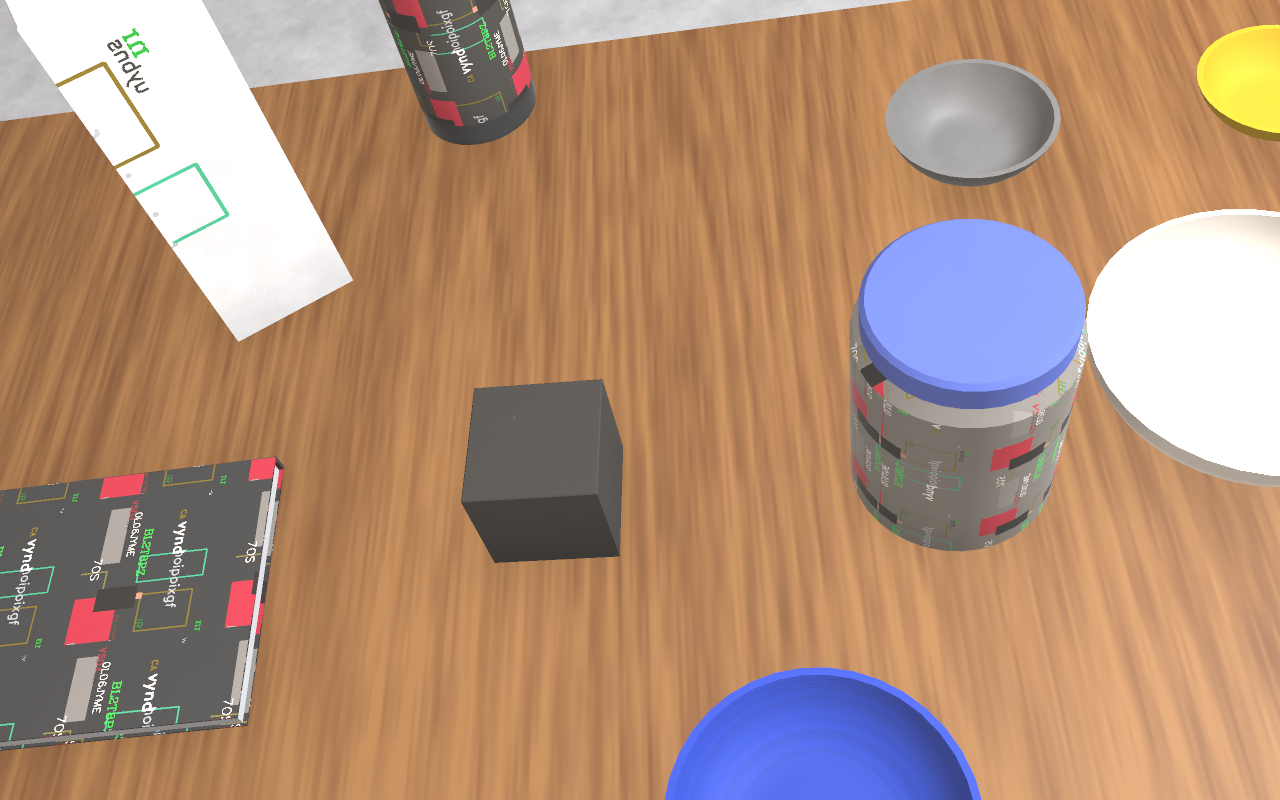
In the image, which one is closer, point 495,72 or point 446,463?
point 446,463

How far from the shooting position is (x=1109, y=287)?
53.7 centimetres

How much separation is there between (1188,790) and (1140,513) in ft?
0.382

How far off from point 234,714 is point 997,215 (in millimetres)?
433

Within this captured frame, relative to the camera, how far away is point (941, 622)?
495 mm

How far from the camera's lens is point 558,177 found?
67.3 centimetres

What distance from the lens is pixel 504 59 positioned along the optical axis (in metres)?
0.664

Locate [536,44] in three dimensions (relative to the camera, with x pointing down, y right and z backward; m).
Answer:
(-0.543, -0.158, -1.829)

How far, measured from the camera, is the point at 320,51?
1899 mm

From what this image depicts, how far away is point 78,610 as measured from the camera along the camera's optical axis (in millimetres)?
548

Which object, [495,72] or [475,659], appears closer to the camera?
[475,659]

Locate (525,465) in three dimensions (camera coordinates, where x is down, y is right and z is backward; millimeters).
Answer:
(27, -48, -500)

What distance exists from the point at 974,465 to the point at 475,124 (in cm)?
37.1

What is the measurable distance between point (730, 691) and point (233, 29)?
1.788 m

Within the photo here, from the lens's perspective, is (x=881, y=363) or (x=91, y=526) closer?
(x=881, y=363)

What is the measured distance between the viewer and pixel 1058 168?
24.48 inches

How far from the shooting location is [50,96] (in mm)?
1939
